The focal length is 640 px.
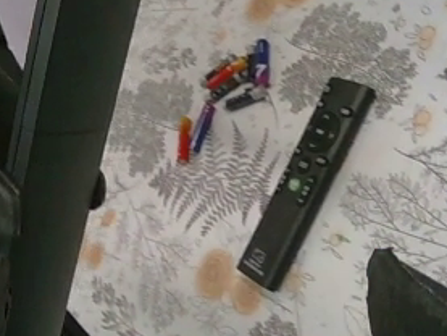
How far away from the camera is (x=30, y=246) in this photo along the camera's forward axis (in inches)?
7.79

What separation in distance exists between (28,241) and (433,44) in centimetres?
30.6

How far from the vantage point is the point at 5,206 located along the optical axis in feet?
0.602

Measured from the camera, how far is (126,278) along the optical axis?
0.564m

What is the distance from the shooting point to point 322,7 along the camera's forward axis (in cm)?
49.8

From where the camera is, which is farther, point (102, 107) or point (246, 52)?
point (246, 52)

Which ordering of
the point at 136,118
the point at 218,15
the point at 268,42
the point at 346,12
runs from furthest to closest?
the point at 136,118
the point at 218,15
the point at 268,42
the point at 346,12

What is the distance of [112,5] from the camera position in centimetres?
18.7

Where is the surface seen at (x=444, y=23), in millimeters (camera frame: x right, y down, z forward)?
(139, -91, 409)

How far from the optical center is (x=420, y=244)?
0.368m

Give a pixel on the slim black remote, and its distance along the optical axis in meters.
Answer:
(308, 180), 0.426 meters

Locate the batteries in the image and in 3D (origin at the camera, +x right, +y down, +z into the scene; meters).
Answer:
(221, 89), at (-0.002, -0.067, 0.545)

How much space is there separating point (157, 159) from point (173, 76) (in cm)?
8.6

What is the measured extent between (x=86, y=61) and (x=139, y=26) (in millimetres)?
534

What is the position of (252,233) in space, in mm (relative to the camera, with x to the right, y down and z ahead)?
(20, 46, 449)

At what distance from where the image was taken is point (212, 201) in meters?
0.515

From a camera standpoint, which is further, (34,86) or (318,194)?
(318,194)

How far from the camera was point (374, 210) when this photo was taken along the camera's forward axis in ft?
1.309

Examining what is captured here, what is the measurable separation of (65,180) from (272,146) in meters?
0.299
